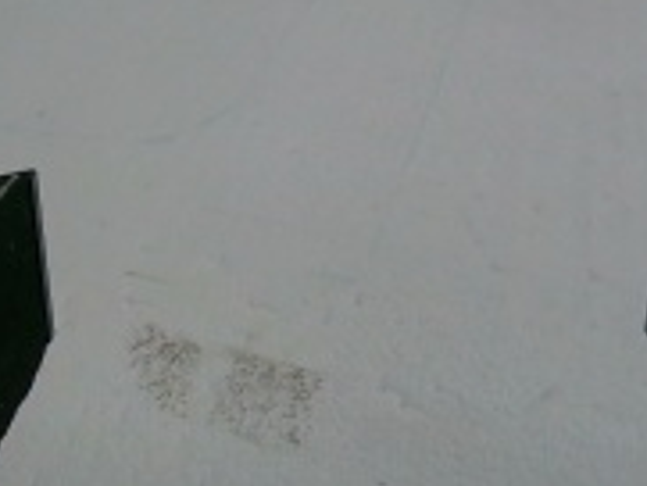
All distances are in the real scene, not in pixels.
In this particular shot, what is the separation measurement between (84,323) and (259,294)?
0.154 feet

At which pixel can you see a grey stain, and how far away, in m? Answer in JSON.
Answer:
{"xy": [226, 387], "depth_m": 0.186}

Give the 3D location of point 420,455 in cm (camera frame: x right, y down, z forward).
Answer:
(2.0, 4.5, 17.0)

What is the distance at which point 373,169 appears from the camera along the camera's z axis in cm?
24.9

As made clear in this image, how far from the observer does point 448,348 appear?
191 millimetres

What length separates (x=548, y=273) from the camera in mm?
209

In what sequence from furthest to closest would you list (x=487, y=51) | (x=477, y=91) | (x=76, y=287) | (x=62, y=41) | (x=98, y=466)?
(x=62, y=41) > (x=487, y=51) > (x=477, y=91) > (x=76, y=287) > (x=98, y=466)

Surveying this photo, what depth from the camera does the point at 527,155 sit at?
0.25 m

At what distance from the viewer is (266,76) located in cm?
30.1

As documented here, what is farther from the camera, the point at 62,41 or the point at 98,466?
the point at 62,41

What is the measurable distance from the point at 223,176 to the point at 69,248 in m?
0.05

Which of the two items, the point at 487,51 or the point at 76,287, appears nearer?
the point at 76,287

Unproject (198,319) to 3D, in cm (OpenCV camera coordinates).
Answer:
(-3.3, 2.0, 20.3)

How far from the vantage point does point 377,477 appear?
16.6 cm

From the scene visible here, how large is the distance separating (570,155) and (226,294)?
0.386 ft

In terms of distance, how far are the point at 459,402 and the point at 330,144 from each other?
11.1 centimetres

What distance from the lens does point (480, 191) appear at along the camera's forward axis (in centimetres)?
23.7

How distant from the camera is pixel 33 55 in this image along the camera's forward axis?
0.33 m
